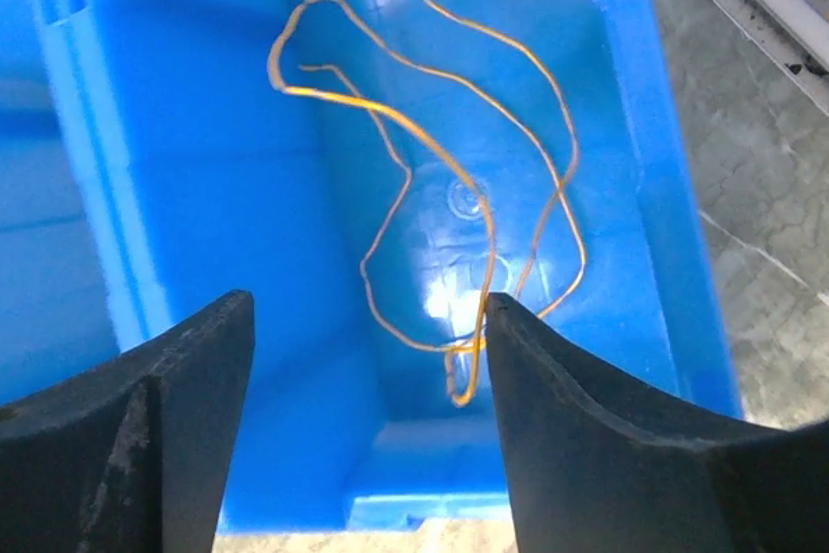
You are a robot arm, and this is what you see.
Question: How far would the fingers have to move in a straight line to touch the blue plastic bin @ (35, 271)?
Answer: 23.3 centimeters

